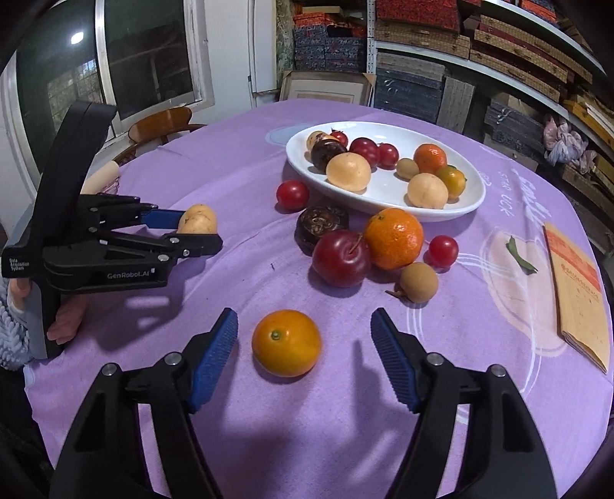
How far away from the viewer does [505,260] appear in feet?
0.576

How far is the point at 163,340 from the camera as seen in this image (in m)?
0.139

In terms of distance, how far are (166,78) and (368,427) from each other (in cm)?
190.8

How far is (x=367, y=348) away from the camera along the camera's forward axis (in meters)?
0.138

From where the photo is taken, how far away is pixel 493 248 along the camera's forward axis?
189mm

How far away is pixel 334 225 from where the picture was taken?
187 mm

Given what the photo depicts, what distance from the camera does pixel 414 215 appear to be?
181mm

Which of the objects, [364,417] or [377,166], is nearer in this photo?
[364,417]

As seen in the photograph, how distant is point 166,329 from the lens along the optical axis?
145mm

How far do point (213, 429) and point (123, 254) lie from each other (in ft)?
0.373

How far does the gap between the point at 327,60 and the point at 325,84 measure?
0.818ft

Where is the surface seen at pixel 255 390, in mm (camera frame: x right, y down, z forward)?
(-29, 81, 120)

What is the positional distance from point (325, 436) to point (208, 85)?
1.594 metres

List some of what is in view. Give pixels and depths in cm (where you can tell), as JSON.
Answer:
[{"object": "red plum", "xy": [340, 258], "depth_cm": 14.8}, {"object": "red tomato", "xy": [292, 195], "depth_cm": 21.8}, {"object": "green leaf", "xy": [520, 261]}, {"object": "dark wrinkled fruit", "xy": [321, 223], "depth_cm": 18.9}, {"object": "small brown fruit", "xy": [418, 282], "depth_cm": 14.7}, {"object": "white oval plate", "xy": [384, 190], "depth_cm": 24.6}]

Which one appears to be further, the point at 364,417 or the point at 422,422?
the point at 364,417

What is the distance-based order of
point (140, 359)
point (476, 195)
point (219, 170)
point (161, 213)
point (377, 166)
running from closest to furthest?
1. point (140, 359)
2. point (161, 213)
3. point (476, 195)
4. point (377, 166)
5. point (219, 170)

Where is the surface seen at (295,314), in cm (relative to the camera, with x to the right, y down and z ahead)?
(-0.4, 3.2, 12.1)

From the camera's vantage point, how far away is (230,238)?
21.0cm
